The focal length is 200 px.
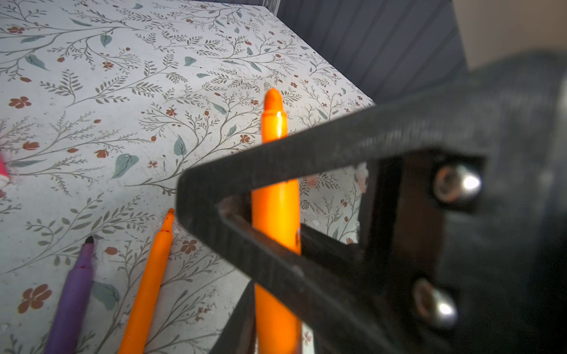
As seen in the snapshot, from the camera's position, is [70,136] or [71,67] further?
[71,67]

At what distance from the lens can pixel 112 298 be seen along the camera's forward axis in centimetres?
16.0

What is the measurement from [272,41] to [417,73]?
37.9cm

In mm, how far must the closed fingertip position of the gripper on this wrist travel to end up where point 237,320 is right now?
30

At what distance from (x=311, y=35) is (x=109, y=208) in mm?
697

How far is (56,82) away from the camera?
24.2 cm

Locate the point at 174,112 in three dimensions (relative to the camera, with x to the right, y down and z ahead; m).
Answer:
(-0.155, -0.086, 0.282)

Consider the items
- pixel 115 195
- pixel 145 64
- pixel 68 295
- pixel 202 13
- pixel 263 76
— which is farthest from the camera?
pixel 202 13

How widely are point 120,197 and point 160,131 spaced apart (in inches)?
3.73

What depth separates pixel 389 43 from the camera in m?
0.519

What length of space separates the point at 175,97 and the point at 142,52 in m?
0.106

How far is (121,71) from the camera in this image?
28.7 centimetres

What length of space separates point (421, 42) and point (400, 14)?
0.268 feet

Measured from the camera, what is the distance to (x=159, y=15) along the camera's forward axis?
0.395 meters

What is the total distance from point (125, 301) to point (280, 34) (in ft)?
2.057

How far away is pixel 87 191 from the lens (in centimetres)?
19.3

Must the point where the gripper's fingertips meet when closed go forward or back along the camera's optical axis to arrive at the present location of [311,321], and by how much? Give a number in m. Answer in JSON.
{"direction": "back", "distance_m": 0.045}

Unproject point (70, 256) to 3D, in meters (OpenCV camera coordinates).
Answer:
(-0.177, 0.062, 0.164)

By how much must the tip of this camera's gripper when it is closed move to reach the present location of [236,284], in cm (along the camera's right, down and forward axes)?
(-4.6, 4.9, 10.3)

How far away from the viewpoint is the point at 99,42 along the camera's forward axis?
301 mm

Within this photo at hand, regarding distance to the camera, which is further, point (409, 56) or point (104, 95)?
point (409, 56)

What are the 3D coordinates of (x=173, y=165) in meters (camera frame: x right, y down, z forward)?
(-0.133, -0.013, 0.240)

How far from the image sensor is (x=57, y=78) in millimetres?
245

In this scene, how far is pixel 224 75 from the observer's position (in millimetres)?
368

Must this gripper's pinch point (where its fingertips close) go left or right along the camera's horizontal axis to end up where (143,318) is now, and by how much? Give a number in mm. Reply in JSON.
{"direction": "left", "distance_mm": 107}

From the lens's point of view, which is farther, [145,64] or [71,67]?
[145,64]

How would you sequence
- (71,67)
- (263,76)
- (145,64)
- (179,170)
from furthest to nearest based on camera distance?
(263,76)
(145,64)
(71,67)
(179,170)
